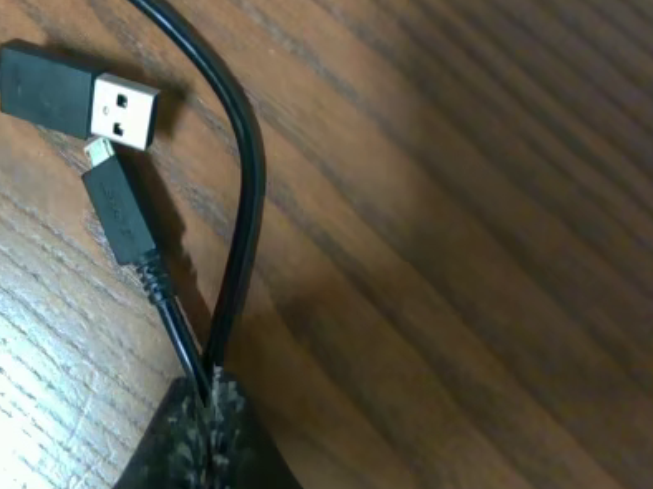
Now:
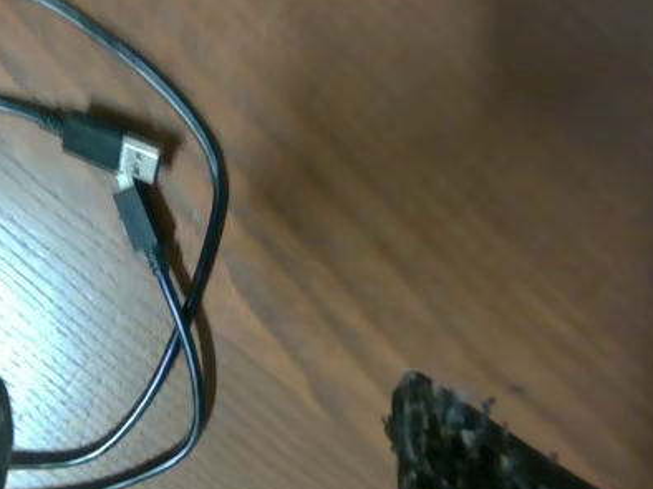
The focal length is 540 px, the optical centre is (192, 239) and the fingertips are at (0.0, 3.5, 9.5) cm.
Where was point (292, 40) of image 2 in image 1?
out of view
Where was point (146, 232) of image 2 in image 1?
[137, 232]
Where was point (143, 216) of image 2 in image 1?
[130, 205]
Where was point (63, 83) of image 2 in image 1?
[5, 13]
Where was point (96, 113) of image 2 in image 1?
[54, 50]
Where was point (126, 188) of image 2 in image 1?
[103, 162]
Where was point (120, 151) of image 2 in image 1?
[90, 101]
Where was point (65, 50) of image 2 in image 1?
out of view
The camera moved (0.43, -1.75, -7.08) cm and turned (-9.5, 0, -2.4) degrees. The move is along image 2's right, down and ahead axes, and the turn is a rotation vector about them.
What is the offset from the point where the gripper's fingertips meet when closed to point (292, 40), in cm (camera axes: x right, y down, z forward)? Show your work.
Same point in image 1: out of view, so can't triangulate
Estimated depth ~ 17.4 cm
Right of the camera = (x - centre x) * depth / focal length = (292 - 192) * 17.4 / 540 = 3.2 cm
Down from the camera = (y - centre y) * depth / focal length = (40 - 239) * 17.4 / 540 = -6.4 cm
Offset = (right, down, depth) - fingertips = (3.2, -6.4, 17.4) - (0.0, 3.5, 9.5) = (3.2, -9.9, 7.9) cm
Is that point where the fingertips would close? no
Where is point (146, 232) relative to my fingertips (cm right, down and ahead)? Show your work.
Same point in image 1: (137, 232)
Lens distortion: small
With the camera's turn undone = (137, 232) rotated by (9.5, 0, 2.4) degrees = (138, 139)
Disparity in y = 139 - 232 = -93 px
Pixels from centre = 139 - 239 = -100 px
Depth = (focal length * move down - pixels from centre * move ahead) / disparity = (540 * (-1.75) - (-100) * (-7.08)) / (-93) = (-945 - 708) / (-93) = -1653 / (-93) = 17.8 cm
Right of the camera = (x - centre x) * depth / focal length = (146 - 192) * 17.8 / 540 = -1.5 cm
Down from the camera = (y - centre y) * depth / focal length = (232 - 239) * 17.8 / 540 = -0.2 cm
Offset = (right, down, depth) - fingertips = (-1.5, -0.2, 17.8) - (0.0, 3.5, 9.5) = (-1.5, -3.7, 8.3) cm
Is that point where the fingertips would close? no
